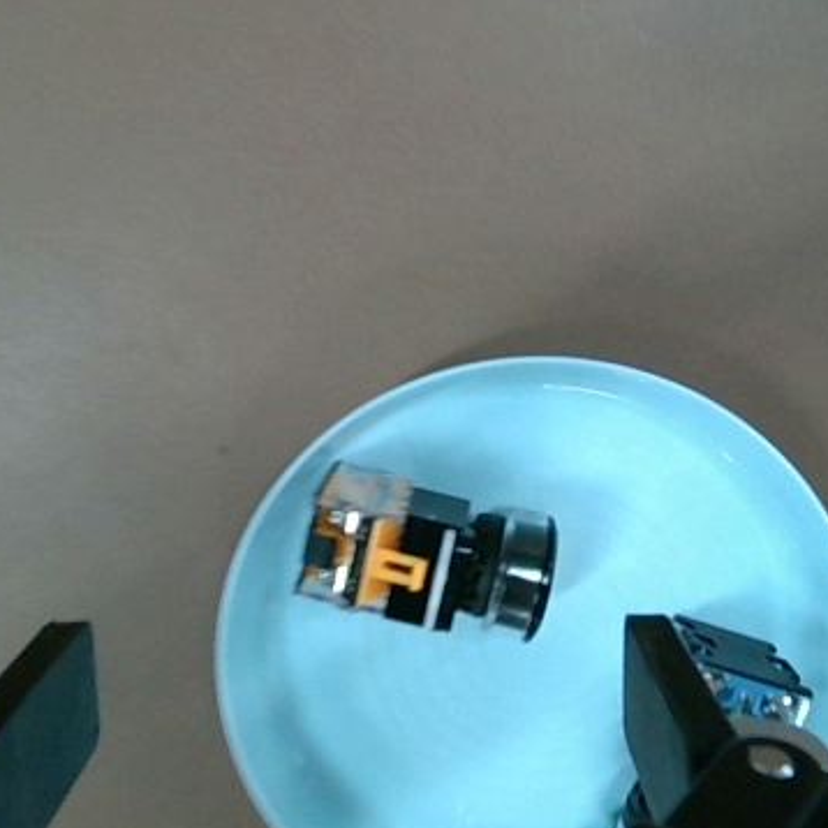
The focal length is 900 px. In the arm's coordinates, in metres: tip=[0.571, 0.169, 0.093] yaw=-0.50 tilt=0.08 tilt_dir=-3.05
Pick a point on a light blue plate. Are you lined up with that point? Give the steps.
Light blue plate: at (759, 498)
Where the gripper would land: (406, 477)
Error right in the image ≈ 0.101 m
Error up in the image ≈ -0.010 m
Image right, in the arm's axes = (cos(yaw), sin(yaw)) = (cos(-0.50), sin(-0.50)) = (0.878, -0.479)
Image up, in the arm's axes = (-sin(yaw), cos(yaw)) = (0.479, 0.878)
Move = error right × image right + error up × image up = 0.101 × (0.878, -0.479) + (-0.010) × (0.479, 0.878) = (0.084, -0.057) m
New position = tip + move = (0.571, 0.169) + (0.084, -0.057) = (0.655, 0.112) m
Length of the move = √(0.084² + (-0.057)²) = 0.102 m
Lined up (within 0.02 m)? 0.102 ≥ 0.02, so no
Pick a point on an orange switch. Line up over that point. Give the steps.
Orange switch: at (419, 572)
Where the gripper would land: (406, 477)
Error right in the image ≈ 0.005 m
Error up in the image ≈ -0.019 m
Image right, in the arm's axes = (cos(yaw), sin(yaw)) = (cos(-0.50), sin(-0.50)) = (0.878, -0.479)
Image up, in the arm's axes = (-sin(yaw), cos(yaw)) = (0.479, 0.878)
Move = error right × image right + error up × image up = 0.005 × (0.878, -0.479) + (-0.019) × (0.479, 0.878) = (-0.005, -0.019) m
New position = tip + move = (0.571, 0.169) + (-0.005, -0.019) = (0.566, 0.150) m
Length of the move = √((-0.005)² + (-0.019)²) = 0.01965 m
Lined up before moving (within 0.02 m)? 0.01965 < 0.02, so yes
